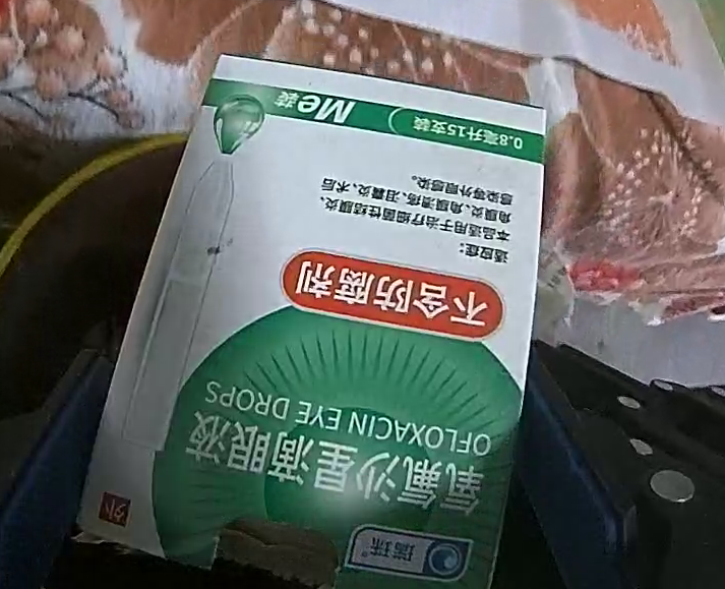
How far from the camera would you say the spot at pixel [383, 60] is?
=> 0.260 meters
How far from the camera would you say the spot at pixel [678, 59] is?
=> 0.382 meters
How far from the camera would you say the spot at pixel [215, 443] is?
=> 0.095 meters
